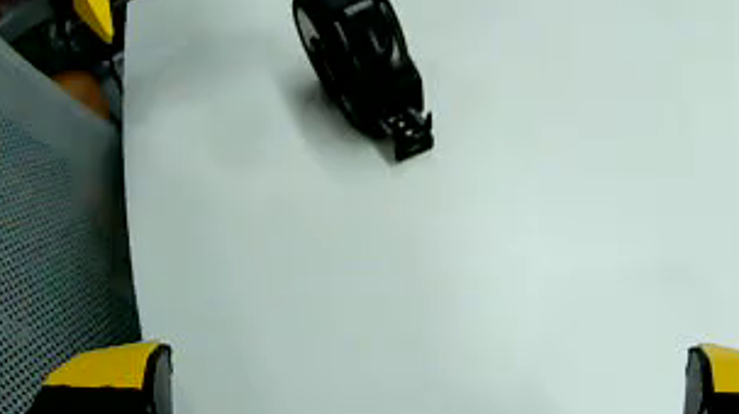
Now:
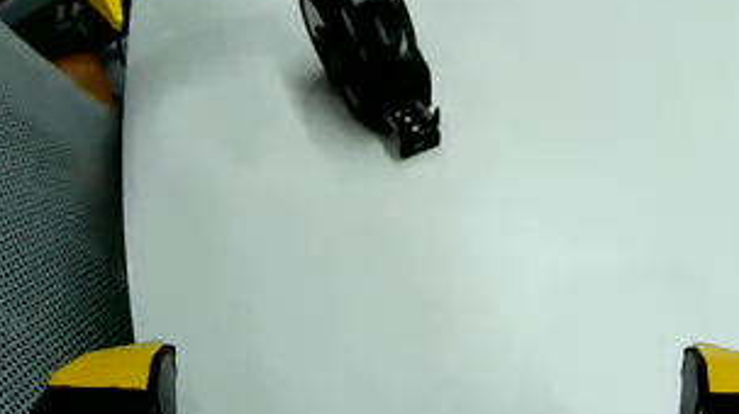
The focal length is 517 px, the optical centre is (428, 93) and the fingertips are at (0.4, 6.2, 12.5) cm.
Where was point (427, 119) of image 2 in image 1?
[420, 124]
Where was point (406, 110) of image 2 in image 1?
[399, 116]
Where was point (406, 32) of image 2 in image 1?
[397, 41]
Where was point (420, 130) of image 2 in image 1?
[414, 134]
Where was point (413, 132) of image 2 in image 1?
[407, 137]
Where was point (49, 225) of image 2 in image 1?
[54, 237]
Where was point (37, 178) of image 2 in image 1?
[40, 192]
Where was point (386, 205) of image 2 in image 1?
[382, 210]
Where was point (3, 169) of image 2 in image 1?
[6, 184]
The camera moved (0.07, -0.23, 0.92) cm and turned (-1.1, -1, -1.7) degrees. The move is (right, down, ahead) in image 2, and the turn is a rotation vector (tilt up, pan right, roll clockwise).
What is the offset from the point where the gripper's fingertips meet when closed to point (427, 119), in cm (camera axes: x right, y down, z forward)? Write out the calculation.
Same point in image 1: (420, 124)
Lens distortion: small
With the camera's turn undone = (420, 124) rotated by (1.1, 1, 1.7) degrees = (428, 114)
Parallax in y = 114 − 119 = -5 px, too small to triangulate
Depth ≈ 27.0 cm
Right of the camera = (x − centre x) × depth / focal length = (427 − 428) × 27.0 / 517 = -0.1 cm
Down from the camera = (y − centre y) × depth / focal length = (119 − 93) × 27.0 / 517 = 1.4 cm
From the fingertips = (right, down, depth) − fingertips = (-0.1, 1.4, 27.0) − (0.4, 6.2, 12.5) = (-0.5, -4.8, 14.5) cm
Between the fingers? no
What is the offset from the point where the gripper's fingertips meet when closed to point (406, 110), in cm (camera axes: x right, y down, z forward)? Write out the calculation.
Same point in image 1: (399, 116)
Lens distortion: small
With the camera's turn undone = (399, 116) rotated by (1.1, 1, 1.7) degrees = (408, 105)
Parallax in y = 105 − 110 = -5 px, too small to triangulate
Depth ≈ 27.2 cm
Right of the camera = (x − centre x) × depth / focal length = (406 − 428) × 27.2 / 517 = -1.2 cm
Down from the camera = (y − centre y) × depth / focal length = (110 − 93) × 27.2 / 517 = 0.9 cm
From the fingertips = (right, down, depth) − fingertips = (-1.2, 0.9, 27.2) − (0.4, 6.2, 12.5) = (-1.6, -5.3, 14.7) cm
Between the fingers? no
